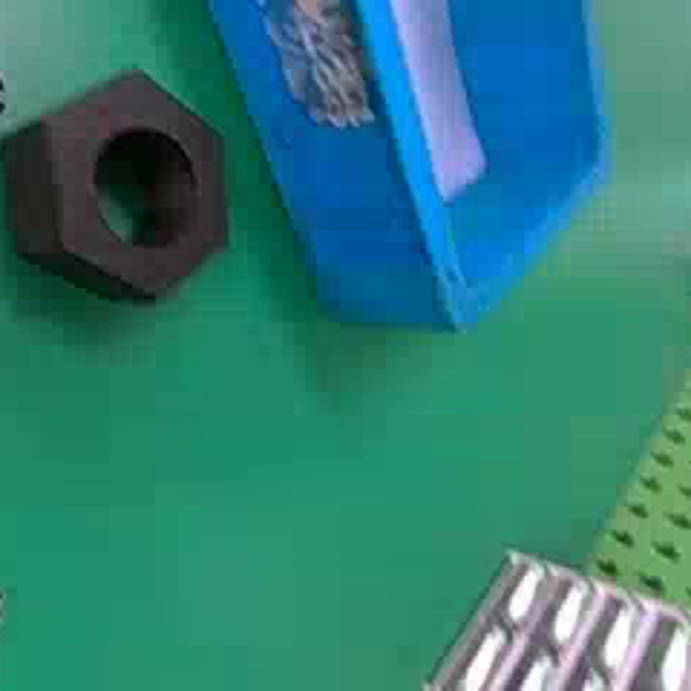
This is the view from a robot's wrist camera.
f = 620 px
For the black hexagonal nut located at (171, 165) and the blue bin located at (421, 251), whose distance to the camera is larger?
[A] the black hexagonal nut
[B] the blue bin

[B] the blue bin

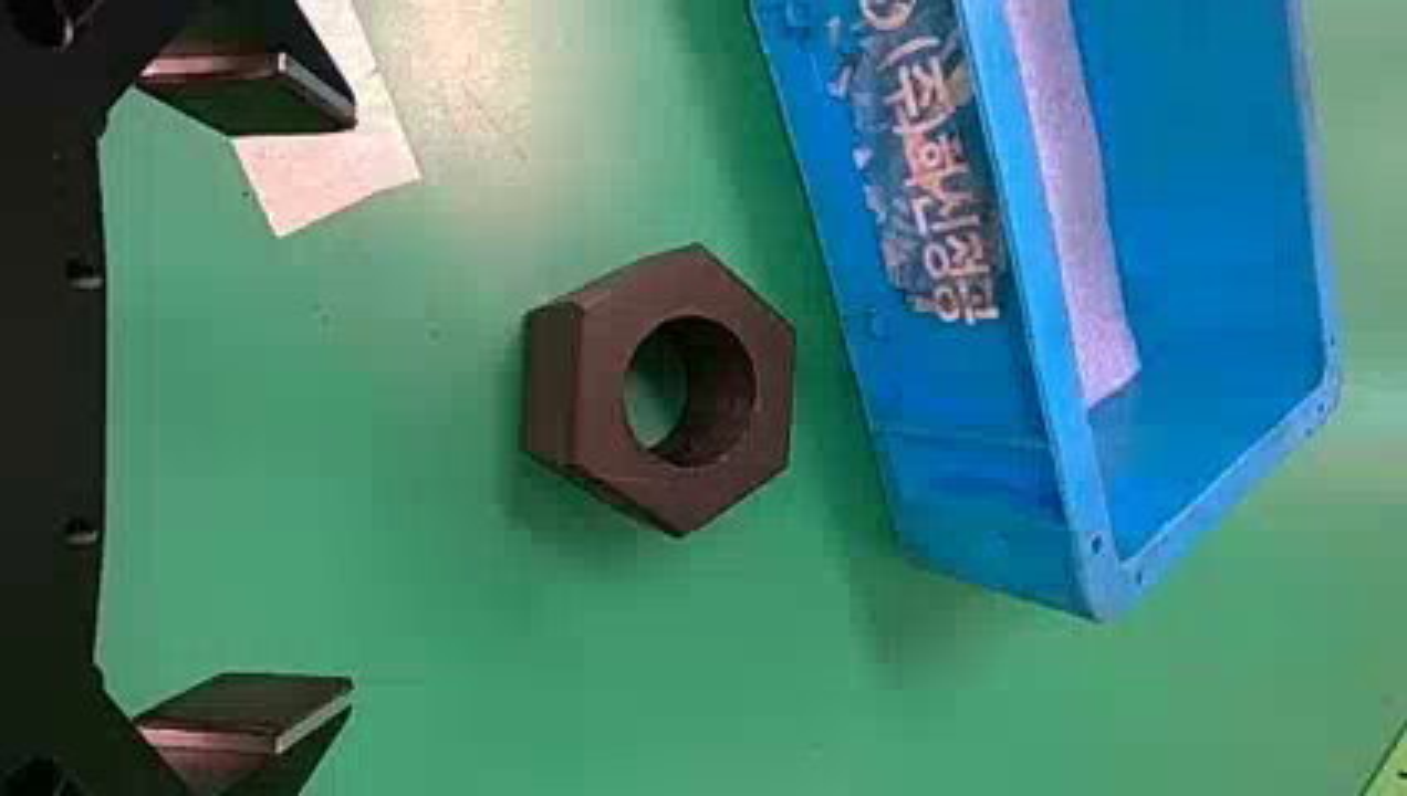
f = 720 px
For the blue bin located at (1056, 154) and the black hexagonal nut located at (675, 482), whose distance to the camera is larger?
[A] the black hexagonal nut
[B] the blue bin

[B] the blue bin

